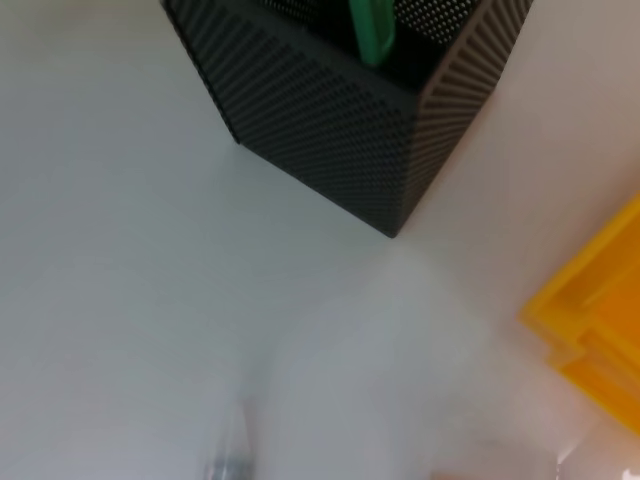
Is it pixel (43, 40) or pixel (448, 119) that's closer to the camera?
Answer:
Should be pixel (448, 119).
Give the depth of pixel (22, 153) relative to the camera.
Answer:
23.1 centimetres, roughly.
Figure out whether pixel (325, 441) or pixel (181, 128) is nearer the camera.
Answer:
Pixel (325, 441), I think.
Tell me the distance from the camera to pixel (373, 313).
Answer:
Pixel (373, 313) sits about 20.8 centimetres away.
